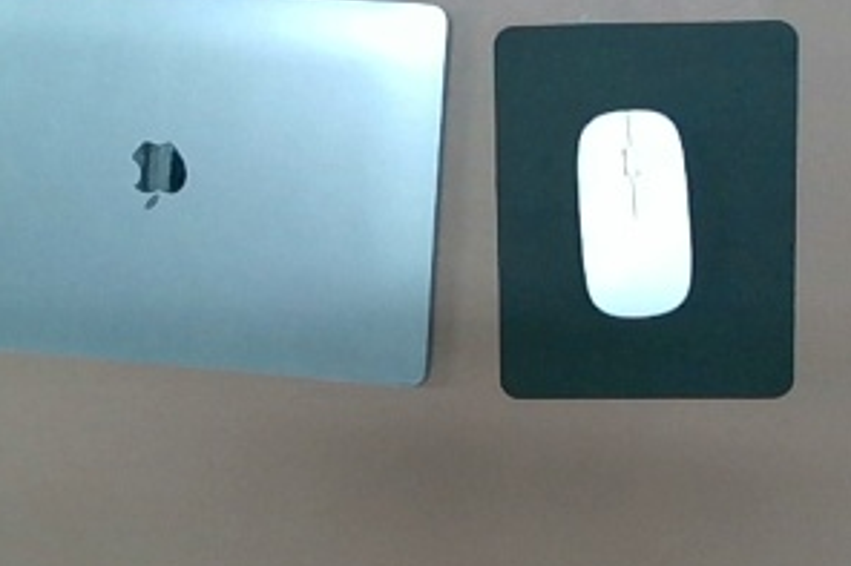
grip width for the white mouse seen at (631, 156): 0.060 m.
the white mouse seen at (631, 156) length estimate: 0.114 m.
distance from the laptop seen at (171, 176) to the white mouse seen at (631, 156): 0.254 m.
